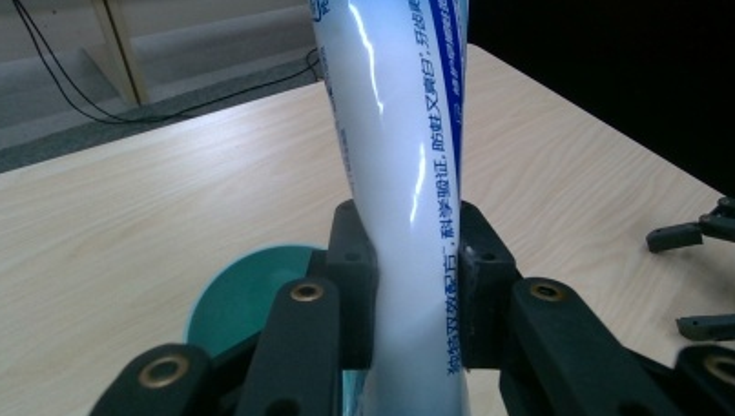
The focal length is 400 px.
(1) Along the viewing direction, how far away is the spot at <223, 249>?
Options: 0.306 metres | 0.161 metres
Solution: 0.306 metres
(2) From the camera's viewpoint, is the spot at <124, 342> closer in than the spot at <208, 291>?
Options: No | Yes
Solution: No
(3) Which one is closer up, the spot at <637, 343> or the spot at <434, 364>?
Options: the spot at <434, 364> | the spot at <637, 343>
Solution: the spot at <434, 364>
